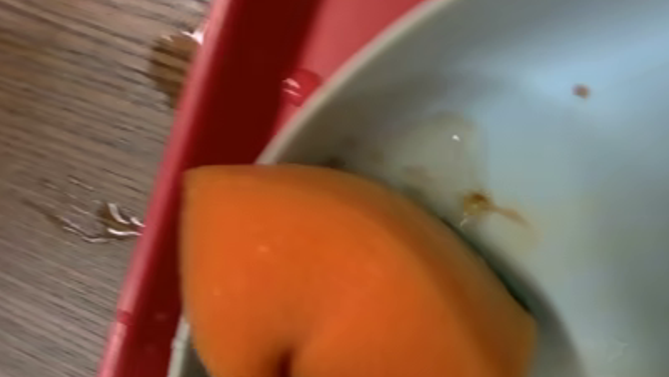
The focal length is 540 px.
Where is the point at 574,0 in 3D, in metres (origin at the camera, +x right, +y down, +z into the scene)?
(0.037, -0.029, 0.088)

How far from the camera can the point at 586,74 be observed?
0.302 feet

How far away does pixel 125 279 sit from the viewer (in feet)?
0.381

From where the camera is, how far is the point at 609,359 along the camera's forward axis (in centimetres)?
9.8

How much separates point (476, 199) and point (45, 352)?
108 millimetres

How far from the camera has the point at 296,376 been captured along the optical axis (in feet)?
0.270

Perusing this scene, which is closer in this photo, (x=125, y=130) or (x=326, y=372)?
(x=326, y=372)

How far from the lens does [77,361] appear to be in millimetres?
126

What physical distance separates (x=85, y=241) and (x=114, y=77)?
0.127 feet

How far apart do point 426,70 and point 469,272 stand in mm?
34

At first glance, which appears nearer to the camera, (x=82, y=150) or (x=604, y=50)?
(x=604, y=50)

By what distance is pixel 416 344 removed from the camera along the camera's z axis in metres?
0.085

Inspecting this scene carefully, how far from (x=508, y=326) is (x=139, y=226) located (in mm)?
78

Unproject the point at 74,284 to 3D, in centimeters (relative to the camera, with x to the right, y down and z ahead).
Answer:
(-6.2, 2.3, 12.4)

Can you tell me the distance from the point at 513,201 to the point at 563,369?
0.103 ft

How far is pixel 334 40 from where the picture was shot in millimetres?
103

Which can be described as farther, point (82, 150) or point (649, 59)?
point (82, 150)

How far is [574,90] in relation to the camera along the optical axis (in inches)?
3.67

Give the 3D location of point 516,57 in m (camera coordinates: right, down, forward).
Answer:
(0.029, -0.021, 0.092)

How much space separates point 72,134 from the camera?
0.120 m

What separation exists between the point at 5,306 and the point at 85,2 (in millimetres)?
78
